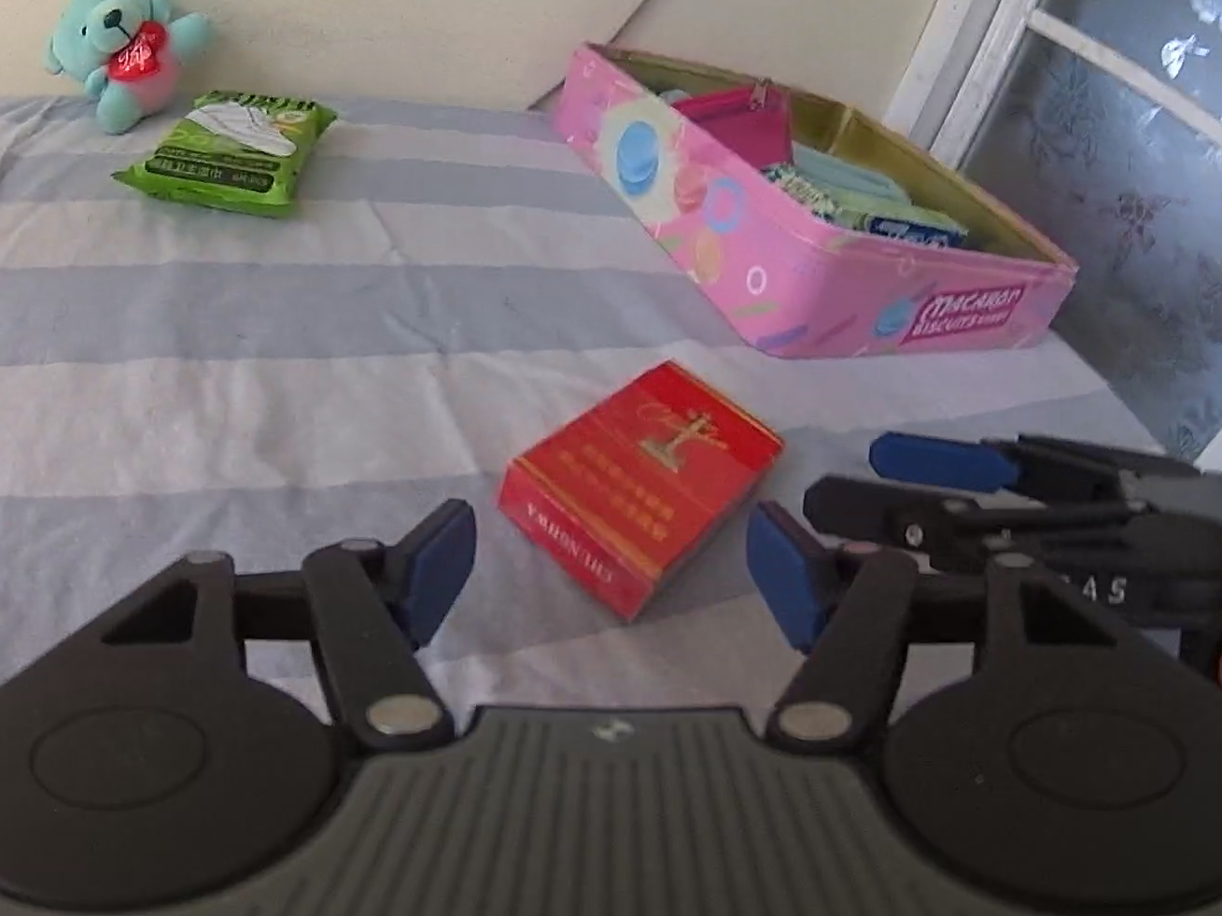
> Looking at the red box, how wide is it in millimetres?
52 millimetres
> Which of the teal teddy bear and the red box is at the greater distance from the camera?
The teal teddy bear
> How far into the scene is the pink biscuit tin, counting from the camera in millimetres?
298 millimetres
> Length of the straight line joining the green wipes pack @ (233, 154) and the teal teddy bear @ (119, 40) in millimetres?
136 millimetres
